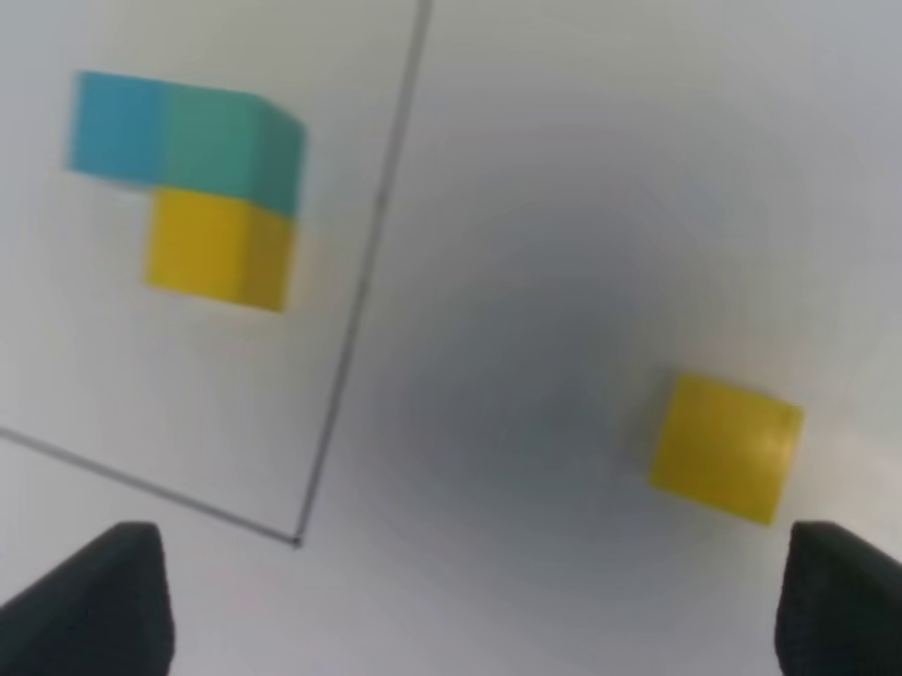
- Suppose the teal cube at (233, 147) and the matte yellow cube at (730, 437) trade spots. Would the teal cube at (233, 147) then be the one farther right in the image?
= yes
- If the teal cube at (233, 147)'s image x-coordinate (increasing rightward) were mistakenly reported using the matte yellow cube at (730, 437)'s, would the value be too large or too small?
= too large
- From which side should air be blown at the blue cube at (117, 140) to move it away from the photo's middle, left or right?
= right
